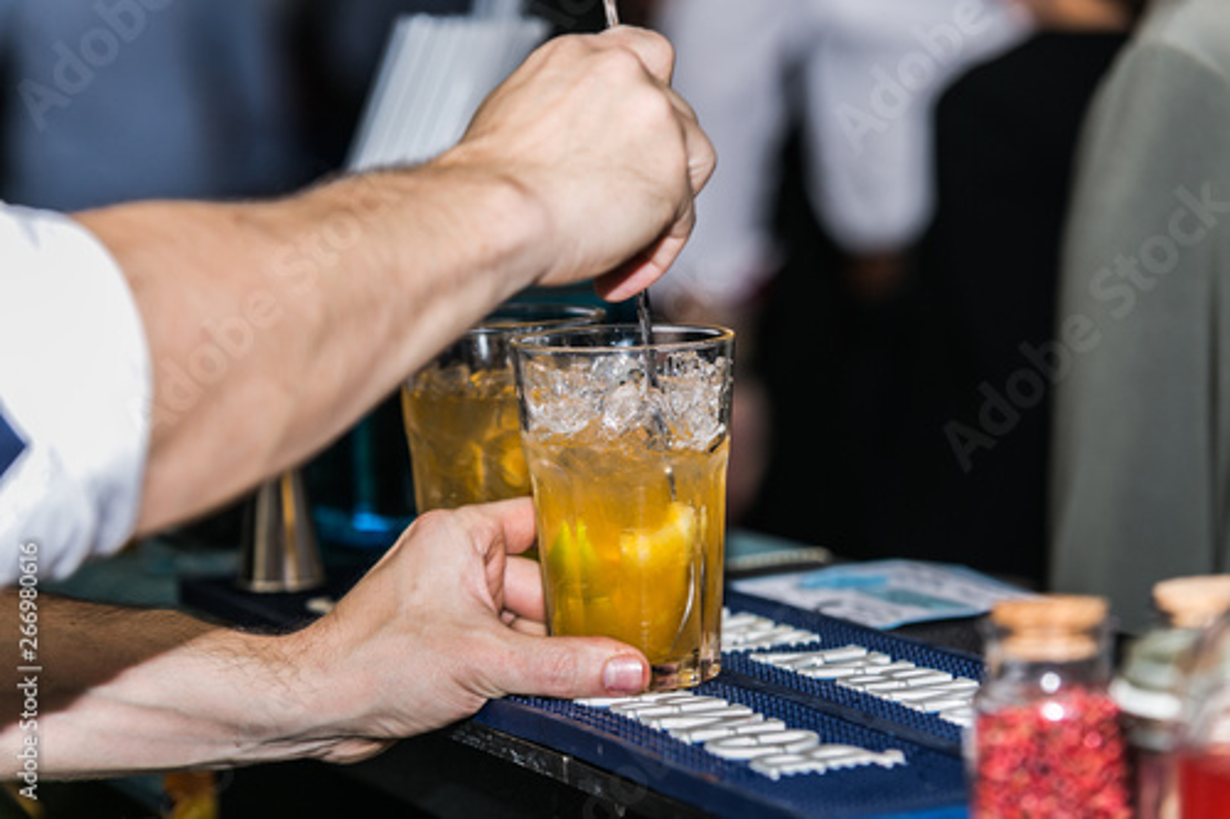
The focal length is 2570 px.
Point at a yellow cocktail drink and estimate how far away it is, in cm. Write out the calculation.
Position in the image: (630, 488)
Endpoints: (611, 328), (658, 687)
Span in pixels = √((658 − 611)² + (687 − 328)²) = 362 px
True span ≈ 13.7 cm
Depth = focal length × true span ÷ span in pixels = 2570 × 13.7 ÷ 362 = 97.3 cm
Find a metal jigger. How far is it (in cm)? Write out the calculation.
Position in the image: (281, 539)
Endpoints: (279, 591), (284, 473)
Span in pixels = √((284 − 279)² + (591 − 473)²) = 118 px
True span ≈ 5.8 cm
Depth = focal length × true span ÷ span in pixels = 2570 × 5.8 ÷ 118 = 126.3 cm
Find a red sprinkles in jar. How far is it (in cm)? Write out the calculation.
Position in the image: (1054, 758)
Endpoints: (977, 766), (1125, 753)
Span in pixels = √((1125 − 977)² + (766 − 753)²) = 149 px
True span ≈ 4.4 cm
Depth = focal length × true span ÷ span in pixels = 2570 × 4.4 ÷ 149 = 75.9 cm
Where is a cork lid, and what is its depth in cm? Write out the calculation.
Position in the image: (1051, 625)
Endpoints: (999, 628), (1105, 621)
Span in pixels = √((1105 − 999)² + (628 − 621)²) = 106 px
True span ≈ 3.1 cm
Depth = focal length × true span ÷ span in pixels = 2570 × 3.1 ÷ 106 = 75.2 cm
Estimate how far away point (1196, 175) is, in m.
1.412
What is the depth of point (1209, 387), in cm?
142.8
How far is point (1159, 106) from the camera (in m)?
1.420
